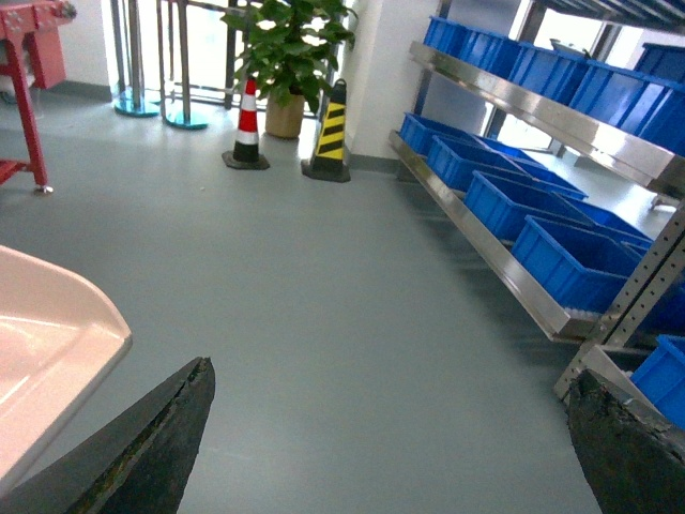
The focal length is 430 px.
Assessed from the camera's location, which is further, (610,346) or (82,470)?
(610,346)

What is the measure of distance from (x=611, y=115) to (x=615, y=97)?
51mm

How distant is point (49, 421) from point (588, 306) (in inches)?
64.28

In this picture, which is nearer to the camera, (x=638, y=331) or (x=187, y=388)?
(x=187, y=388)

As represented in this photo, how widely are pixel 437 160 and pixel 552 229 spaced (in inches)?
33.42

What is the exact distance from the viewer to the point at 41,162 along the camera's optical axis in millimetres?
2070

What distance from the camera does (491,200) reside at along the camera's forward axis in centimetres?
189.2

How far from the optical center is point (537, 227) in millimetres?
1620

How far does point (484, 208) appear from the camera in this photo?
1936mm

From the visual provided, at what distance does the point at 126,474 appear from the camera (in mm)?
70

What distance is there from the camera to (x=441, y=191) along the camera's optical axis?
7.433 feet

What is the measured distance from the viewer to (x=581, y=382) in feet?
0.307

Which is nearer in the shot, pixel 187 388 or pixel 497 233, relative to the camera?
pixel 187 388

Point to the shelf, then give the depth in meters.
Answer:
[535,290], 1.555 meters

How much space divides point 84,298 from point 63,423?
61 mm

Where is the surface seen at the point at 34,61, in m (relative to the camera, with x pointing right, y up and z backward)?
(-1.466, 0.949, -1.987)

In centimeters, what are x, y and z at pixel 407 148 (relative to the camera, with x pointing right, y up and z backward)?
(35.8, 74.1, -270.6)

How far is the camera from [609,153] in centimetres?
128.4
